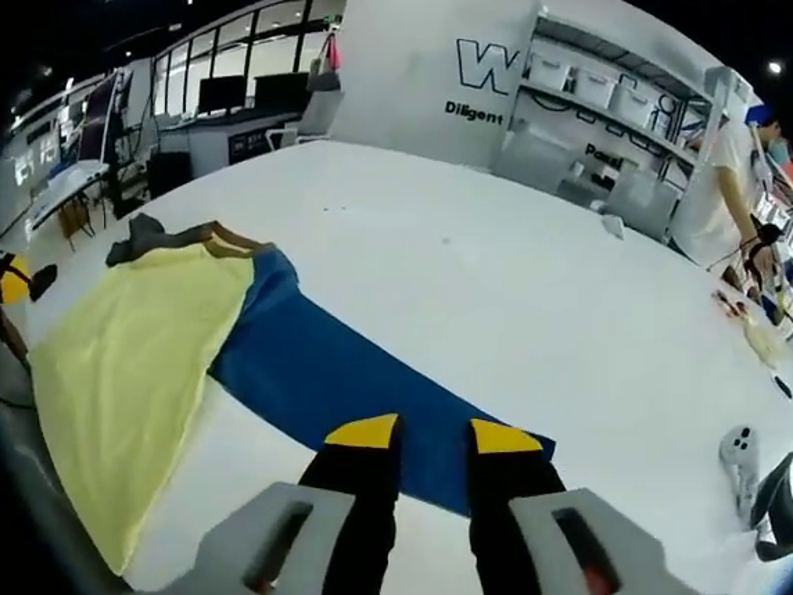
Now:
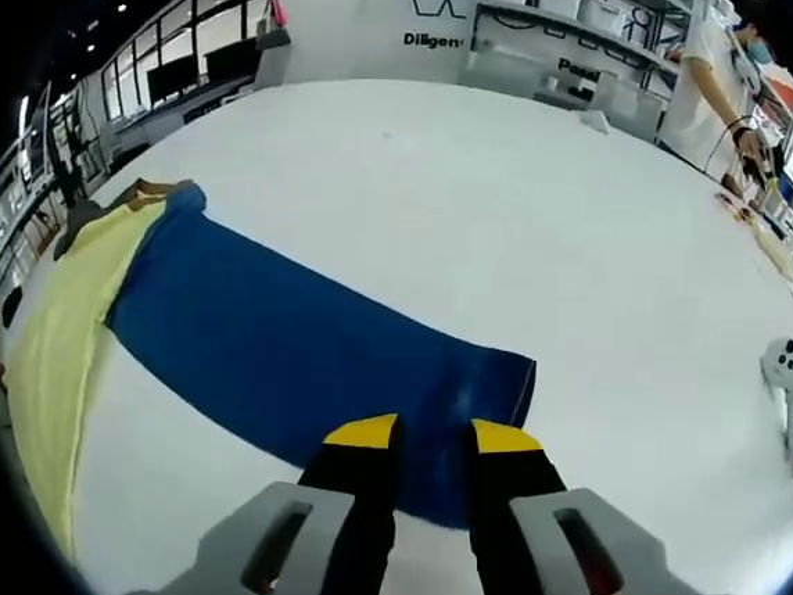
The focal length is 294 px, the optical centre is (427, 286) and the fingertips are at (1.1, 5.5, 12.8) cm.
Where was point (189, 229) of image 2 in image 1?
[286, 302]
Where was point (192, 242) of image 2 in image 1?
[288, 314]
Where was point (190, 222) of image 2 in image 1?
[287, 296]
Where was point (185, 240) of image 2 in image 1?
[282, 311]
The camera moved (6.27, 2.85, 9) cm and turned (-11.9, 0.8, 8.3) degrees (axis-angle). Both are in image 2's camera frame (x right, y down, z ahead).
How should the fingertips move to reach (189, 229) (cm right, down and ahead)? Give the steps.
Same point in image 1: (286, 302)
Lens distortion: too large to triangulate
Estimated depth ~ 19.4 cm
Right of the camera ~ -21.2 cm
Down from the camera ~ -5.1 cm
From the fingertips = (right, down, depth) - fingertips = (-21.2, -5.1, 19.4) - (1.1, 5.5, 12.8) = (-22.3, -10.6, 6.6) cm
Between the fingers? no
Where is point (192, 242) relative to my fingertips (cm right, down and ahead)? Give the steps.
Same point in image 1: (288, 314)
Lens distortion: too large to triangulate
Estimated depth ~ 18.4 cm
Right of the camera ~ -19.6 cm
Down from the camera ~ -3.7 cm
From the fingertips = (right, down, depth) - fingertips = (-19.6, -3.7, 18.4) - (1.1, 5.5, 12.8) = (-20.7, -9.2, 5.6) cm
Between the fingers? no
